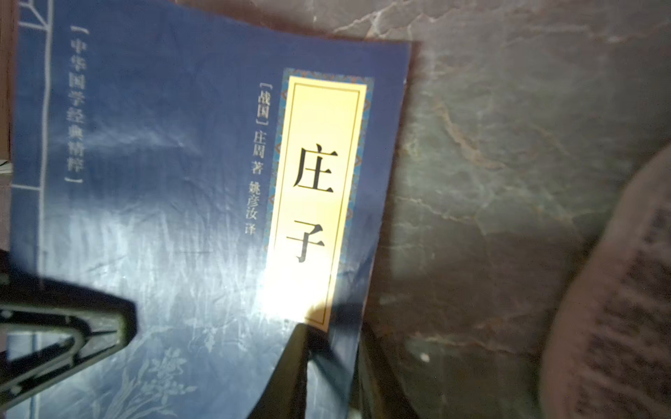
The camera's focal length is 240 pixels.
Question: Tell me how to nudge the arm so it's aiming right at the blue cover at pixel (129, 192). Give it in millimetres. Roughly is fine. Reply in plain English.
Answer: 81 millimetres left and 51 millimetres up to line up with the blue cover.

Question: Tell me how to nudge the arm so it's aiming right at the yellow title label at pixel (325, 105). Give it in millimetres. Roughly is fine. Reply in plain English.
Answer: 3 millimetres left and 80 millimetres up to line up with the yellow title label.

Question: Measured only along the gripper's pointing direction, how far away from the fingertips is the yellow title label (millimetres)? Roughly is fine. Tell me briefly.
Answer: The yellow title label: 31 millimetres.

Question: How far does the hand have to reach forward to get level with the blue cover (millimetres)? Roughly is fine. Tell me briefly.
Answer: About 22 millimetres along the axis.

